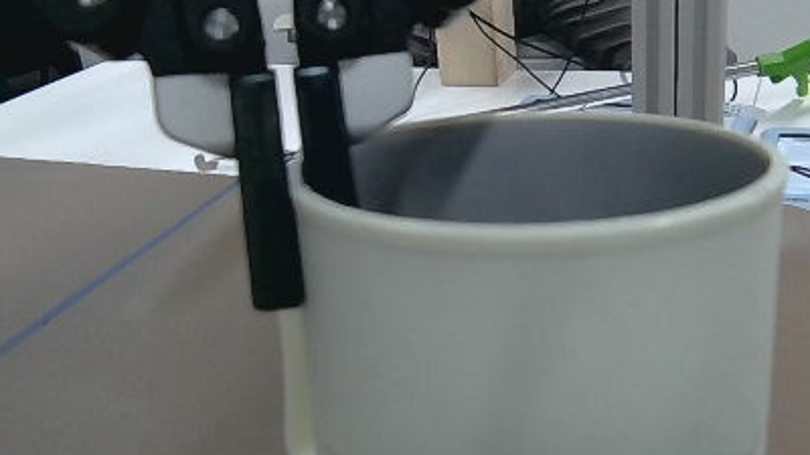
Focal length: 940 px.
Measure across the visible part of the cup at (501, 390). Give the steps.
Actual size ≈ 7.6 cm
Edges: (302, 390), (770, 390)
Size in pixels = 770 - 302 = 468 px
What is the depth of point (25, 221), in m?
0.824
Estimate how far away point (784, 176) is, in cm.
14.3
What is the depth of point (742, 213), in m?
0.132
